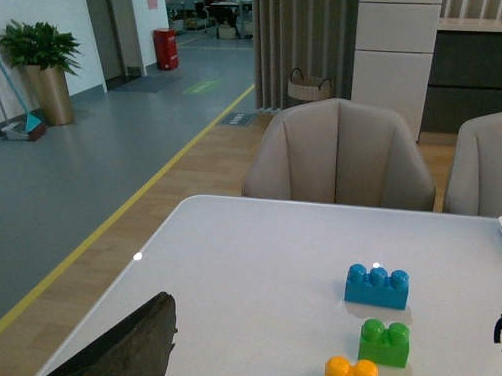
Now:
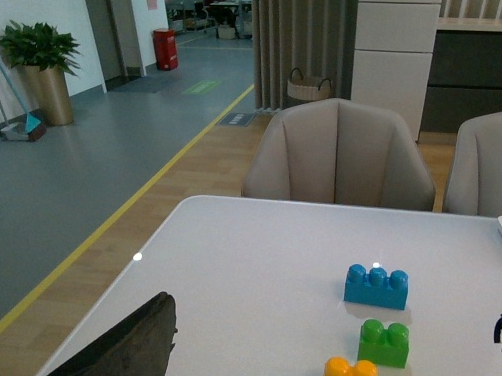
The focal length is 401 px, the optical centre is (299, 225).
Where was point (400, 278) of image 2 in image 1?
[401, 278]
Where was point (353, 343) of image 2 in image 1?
[354, 343]
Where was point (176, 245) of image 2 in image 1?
[177, 245]
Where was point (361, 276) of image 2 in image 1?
[362, 276]
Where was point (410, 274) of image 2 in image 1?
[411, 274]
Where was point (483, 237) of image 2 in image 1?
[483, 237]
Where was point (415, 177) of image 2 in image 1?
[415, 177]
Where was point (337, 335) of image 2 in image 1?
[337, 335]
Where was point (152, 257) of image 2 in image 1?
[152, 257]
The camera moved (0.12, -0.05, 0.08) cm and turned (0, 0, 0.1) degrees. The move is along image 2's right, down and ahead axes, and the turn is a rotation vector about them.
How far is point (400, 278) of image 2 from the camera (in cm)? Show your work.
Match in image 1: (401, 278)
Lens distortion: small
Without the rotation = (401, 278) rotated by (0, 0, -0.1) degrees = (401, 278)
Parallax in x = 401 - 400 = 1 px, too small to triangulate
Depth ≈ 59.6 cm
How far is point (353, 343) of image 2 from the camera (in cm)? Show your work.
Match in image 1: (354, 343)
Lens distortion: small
Without the rotation = (354, 343) rotated by (0, 0, -0.1) degrees = (354, 343)
Parallax in x = 354 - 353 = 1 px, too small to triangulate
Depth ≈ 56.2 cm
